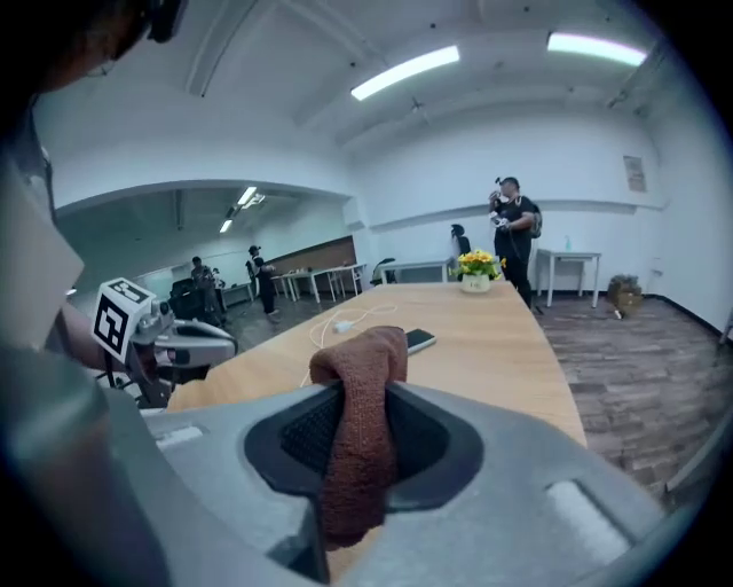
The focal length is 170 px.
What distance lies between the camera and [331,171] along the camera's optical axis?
2.595 m

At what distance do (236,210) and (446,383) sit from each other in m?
5.415

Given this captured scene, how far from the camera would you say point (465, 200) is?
2.266 metres

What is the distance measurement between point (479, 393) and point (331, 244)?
410.3 centimetres

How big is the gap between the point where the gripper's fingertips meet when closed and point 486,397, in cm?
24.3

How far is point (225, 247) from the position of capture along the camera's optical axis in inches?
181.98

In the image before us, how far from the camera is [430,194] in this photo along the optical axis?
8.287 ft

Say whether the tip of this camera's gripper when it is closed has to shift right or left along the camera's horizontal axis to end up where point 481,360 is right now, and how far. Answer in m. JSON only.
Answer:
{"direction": "right", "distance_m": 0.233}

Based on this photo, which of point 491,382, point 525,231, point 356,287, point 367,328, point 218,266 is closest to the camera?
point 491,382

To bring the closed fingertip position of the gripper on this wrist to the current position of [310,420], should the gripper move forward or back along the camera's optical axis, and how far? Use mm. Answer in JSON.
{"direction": "back", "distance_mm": 41}

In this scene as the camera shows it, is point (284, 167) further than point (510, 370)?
Yes

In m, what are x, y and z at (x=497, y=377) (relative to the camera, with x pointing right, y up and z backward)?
(0.225, -0.145, -0.245)

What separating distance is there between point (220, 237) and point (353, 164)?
481.7cm

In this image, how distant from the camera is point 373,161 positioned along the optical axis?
277.4cm

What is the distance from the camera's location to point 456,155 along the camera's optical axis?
2072mm

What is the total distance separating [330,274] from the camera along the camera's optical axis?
3.961 metres

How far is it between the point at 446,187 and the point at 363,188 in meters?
1.565

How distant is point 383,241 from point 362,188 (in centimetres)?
113.9

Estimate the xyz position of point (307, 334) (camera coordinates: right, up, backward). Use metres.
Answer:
(-0.213, -0.135, -0.573)

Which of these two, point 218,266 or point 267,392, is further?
point 218,266

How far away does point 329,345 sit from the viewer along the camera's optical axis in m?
0.470

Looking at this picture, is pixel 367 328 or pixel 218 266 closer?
pixel 367 328

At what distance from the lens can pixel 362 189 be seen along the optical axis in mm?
3108

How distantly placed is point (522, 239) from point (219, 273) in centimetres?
710.5

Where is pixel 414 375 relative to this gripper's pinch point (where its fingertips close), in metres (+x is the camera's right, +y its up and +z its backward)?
(0.093, -0.099, -0.199)

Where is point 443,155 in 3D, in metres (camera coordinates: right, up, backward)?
(1.186, 2.214, -2.170)

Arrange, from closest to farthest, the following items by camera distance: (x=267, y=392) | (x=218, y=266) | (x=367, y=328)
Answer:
(x=267, y=392) → (x=367, y=328) → (x=218, y=266)
